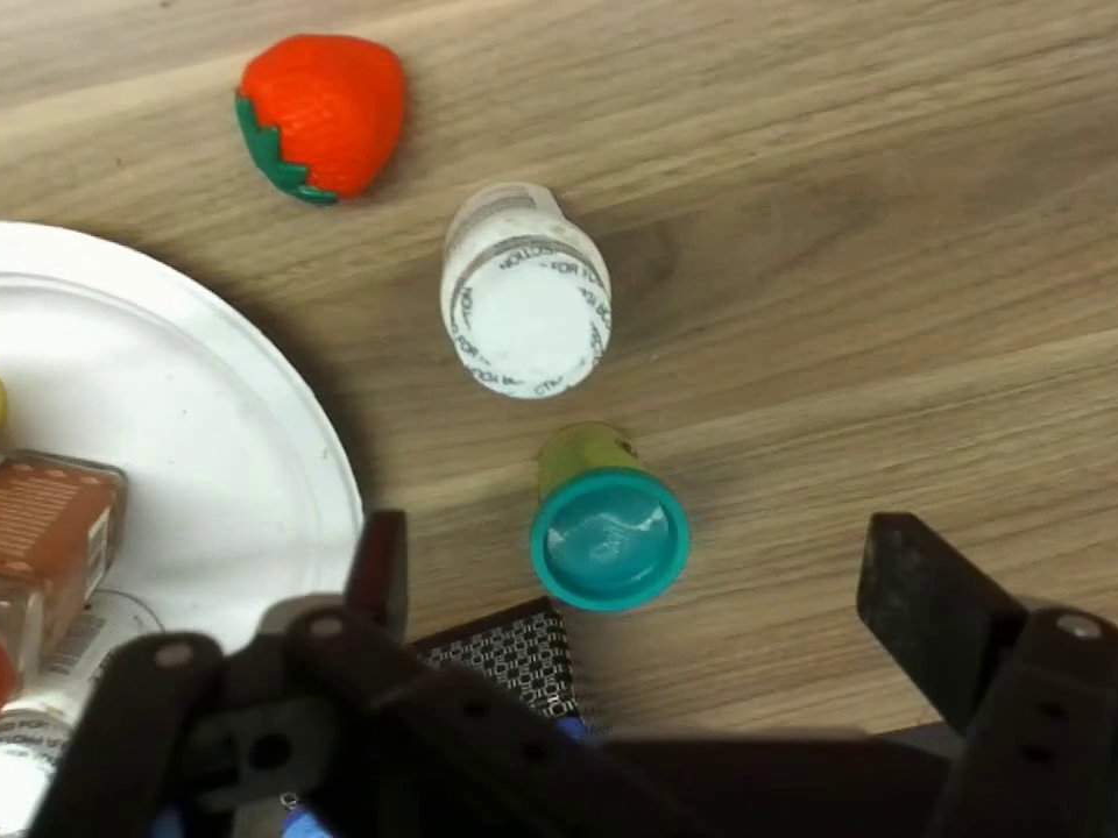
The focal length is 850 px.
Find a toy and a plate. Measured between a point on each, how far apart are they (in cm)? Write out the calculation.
Toy: at (334, 111), depth ≈ 23.1 cm
Plate: at (199, 425), depth ≈ 30.9 cm
Gap in the image plane ≈ 10.5 cm
Depth gap = 30.9 - 23.1 = 7.8 cm
Distance = √(gap in the image plane² + depth gap²) = √(10.5² + 7.8²) = 13.1 cm
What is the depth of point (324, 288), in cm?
29.2
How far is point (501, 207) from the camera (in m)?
0.243
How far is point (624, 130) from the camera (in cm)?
27.2
